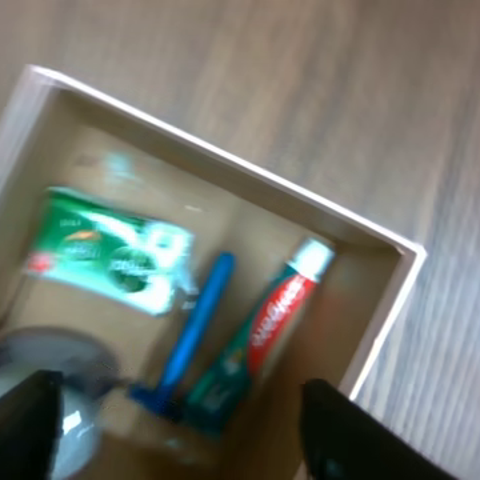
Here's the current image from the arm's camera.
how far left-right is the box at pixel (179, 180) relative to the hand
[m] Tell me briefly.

Approximately 0.001 m to the right.

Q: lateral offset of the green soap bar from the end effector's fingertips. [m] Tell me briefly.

I'd say 0.042 m to the left.

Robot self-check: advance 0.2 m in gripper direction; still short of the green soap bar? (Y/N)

N

